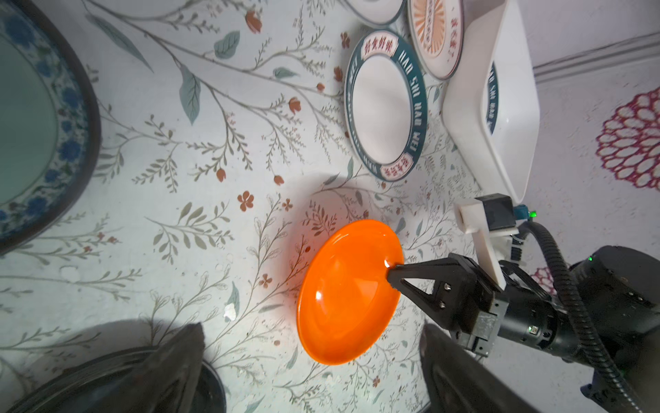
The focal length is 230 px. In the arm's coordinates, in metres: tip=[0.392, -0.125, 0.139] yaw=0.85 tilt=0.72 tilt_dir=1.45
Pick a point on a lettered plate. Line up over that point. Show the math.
Lettered plate: at (383, 91)
Where the gripper would land: (217, 255)
Gap right in the picture ≈ 0.229 m
Gap up in the picture ≈ 0.181 m
Picture right, in the arm's axes = (cos(yaw), sin(yaw)) = (cos(0.85), sin(0.85)) = (0.660, 0.751)
Picture up, in the arm's axes = (-sin(yaw), cos(yaw)) = (-0.751, 0.660)
Move = gap right × picture right + gap up × picture up = 0.229 × (0.660, 0.751) + 0.181 × (-0.751, 0.660) = (0.015, 0.291) m
Goal = tip + move = (0.392, -0.125) + (0.015, 0.291) = (0.407, 0.166) m
Length of the move = √(0.015² + 0.291²) = 0.291 m
Lined up to begin with (within 0.02 m)? 0.291 ≥ 0.02, so no
